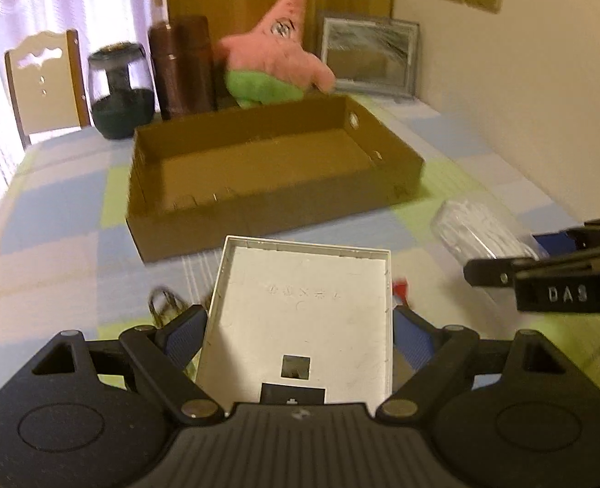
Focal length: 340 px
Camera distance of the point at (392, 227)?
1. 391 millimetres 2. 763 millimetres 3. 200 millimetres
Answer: 1. 391 millimetres
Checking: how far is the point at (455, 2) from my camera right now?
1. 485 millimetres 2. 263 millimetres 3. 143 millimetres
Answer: 1. 485 millimetres
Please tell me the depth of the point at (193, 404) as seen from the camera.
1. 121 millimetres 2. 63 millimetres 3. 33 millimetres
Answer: 2. 63 millimetres
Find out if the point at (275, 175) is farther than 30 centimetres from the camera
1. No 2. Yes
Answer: 2. Yes
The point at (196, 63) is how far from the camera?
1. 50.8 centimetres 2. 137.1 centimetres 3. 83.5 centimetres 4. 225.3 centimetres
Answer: 1. 50.8 centimetres
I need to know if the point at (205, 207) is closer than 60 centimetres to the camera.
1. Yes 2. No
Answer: 1. Yes
